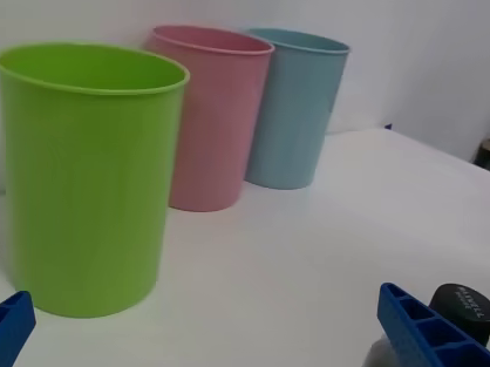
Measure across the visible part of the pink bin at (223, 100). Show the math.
Actual size ≈ 26.9 cm
Edge pixels: (173, 207), (214, 28)
Size in pixels = √((214 − 173)² + (207 − 28)²) = 184 px
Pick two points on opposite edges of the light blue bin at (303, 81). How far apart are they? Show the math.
Actual size ≈ 26.6 cm
Edge pixels: (296, 188), (299, 32)
Size in pixels = √((299 − 296)² + (188 − 32)²) = 156 px
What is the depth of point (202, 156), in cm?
59.3
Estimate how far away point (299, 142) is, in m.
0.691
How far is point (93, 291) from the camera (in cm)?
41.4
